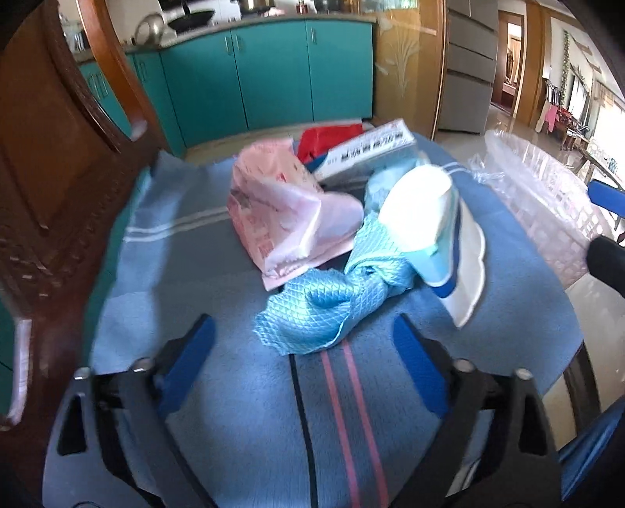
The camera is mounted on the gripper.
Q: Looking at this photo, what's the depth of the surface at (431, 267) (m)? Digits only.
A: 0.117
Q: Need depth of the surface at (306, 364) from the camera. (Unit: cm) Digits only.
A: 13.4
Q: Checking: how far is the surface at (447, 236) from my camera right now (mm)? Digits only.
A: 123
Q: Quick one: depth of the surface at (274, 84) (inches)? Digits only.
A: 44.8
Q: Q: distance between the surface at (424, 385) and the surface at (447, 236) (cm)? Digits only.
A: 8.7
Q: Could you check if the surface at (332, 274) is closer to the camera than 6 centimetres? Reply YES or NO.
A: NO
